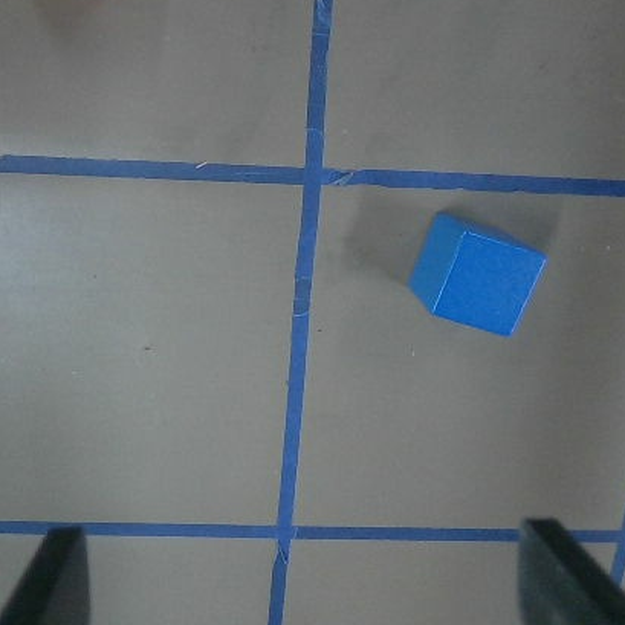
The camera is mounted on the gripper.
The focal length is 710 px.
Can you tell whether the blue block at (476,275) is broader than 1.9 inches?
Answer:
yes
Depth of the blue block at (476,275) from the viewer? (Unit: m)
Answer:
0.374 metres
